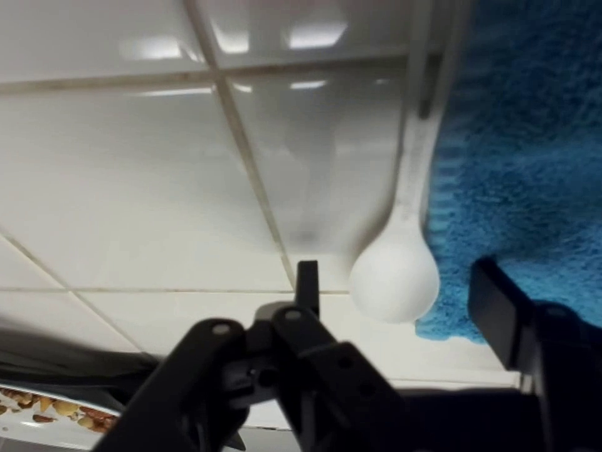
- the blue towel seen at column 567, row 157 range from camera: 11.6 centimetres
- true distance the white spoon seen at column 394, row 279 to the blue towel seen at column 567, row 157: 7.2 centimetres
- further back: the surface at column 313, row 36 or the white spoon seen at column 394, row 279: the white spoon seen at column 394, row 279
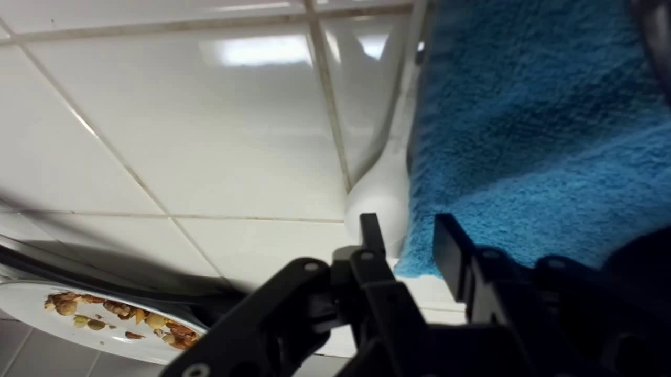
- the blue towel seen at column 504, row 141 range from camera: 13.4 centimetres
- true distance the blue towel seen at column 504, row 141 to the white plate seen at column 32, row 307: 39.7 centimetres
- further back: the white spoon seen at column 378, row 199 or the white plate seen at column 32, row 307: the white plate
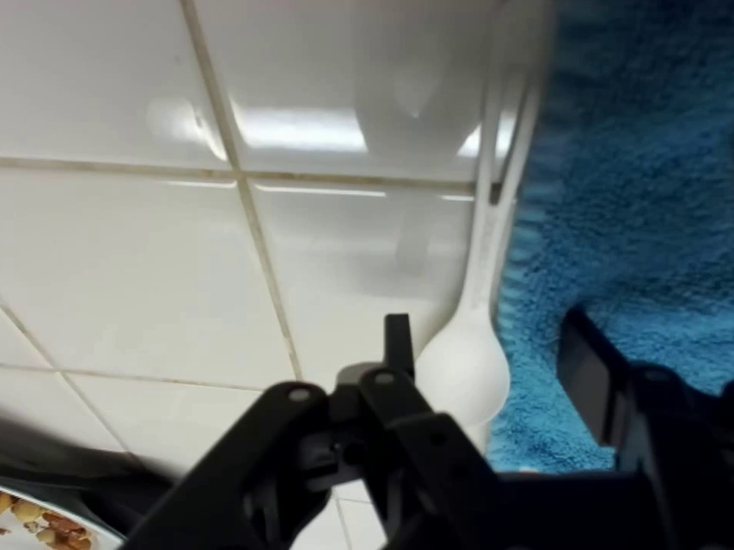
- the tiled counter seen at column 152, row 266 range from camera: 18.4 centimetres
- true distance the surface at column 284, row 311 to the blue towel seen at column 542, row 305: 8.5 centimetres
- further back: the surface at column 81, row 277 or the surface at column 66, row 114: the surface at column 81, row 277
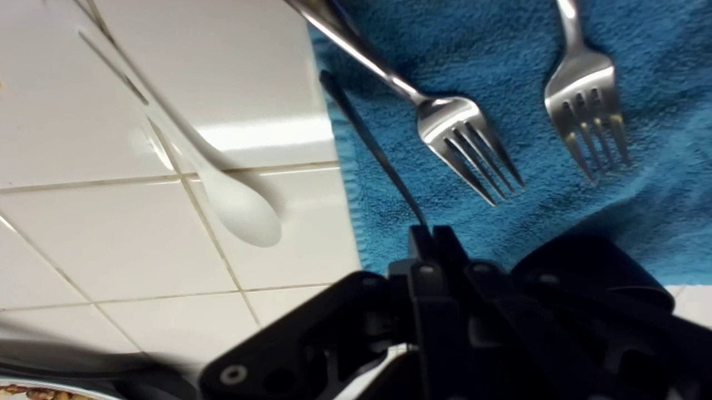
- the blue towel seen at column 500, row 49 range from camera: 16.5 centimetres
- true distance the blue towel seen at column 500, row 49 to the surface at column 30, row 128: 21.6 centimetres
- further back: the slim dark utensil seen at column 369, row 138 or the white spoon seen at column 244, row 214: the white spoon
